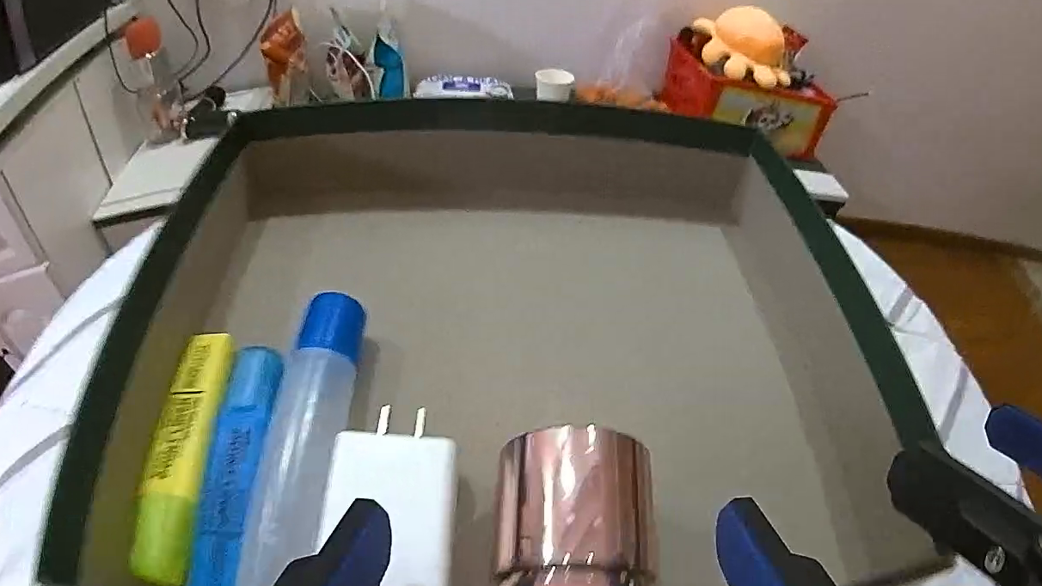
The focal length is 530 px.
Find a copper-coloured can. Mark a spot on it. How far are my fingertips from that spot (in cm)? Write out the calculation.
Where the fingertips would meet: at (547, 503), depth: about 13.1 cm
Copper-coloured can: at (573, 499), depth: about 12.9 cm
Forward = object depth - fingertip depth = 12.9 - 13.1 = -0.2 cm
Right of the fingertips: about 0.6 cm
Down from the fingertips: about -0.1 cm
Distance = sqrt(forward^2 + right^2 + down^2) = sqrt((-0.2)^2 + 0.6^2 + (-0.1)^2) = 0.6 cm
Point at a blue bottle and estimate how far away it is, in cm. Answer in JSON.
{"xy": [243, 418], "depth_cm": 16.2}
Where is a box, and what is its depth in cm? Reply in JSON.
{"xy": [793, 119], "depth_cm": 93.4}
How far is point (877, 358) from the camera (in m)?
0.175
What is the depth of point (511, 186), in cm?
26.4
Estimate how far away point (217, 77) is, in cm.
82.7
